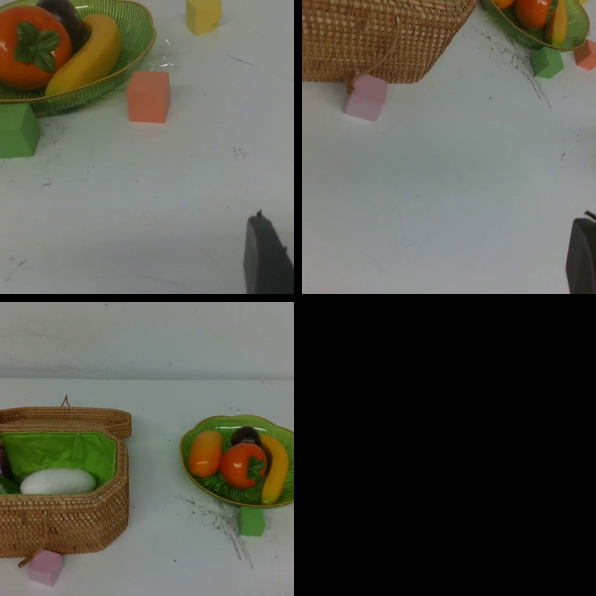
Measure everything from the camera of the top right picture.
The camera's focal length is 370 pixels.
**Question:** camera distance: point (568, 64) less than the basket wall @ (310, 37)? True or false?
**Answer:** False.

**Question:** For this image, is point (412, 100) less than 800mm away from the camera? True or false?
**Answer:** True.

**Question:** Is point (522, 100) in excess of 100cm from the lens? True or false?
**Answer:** False.

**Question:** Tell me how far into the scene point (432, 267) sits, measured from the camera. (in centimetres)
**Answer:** 37.8

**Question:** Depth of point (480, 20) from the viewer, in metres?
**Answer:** 0.635

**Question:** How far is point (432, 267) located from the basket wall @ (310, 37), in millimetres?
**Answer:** 254

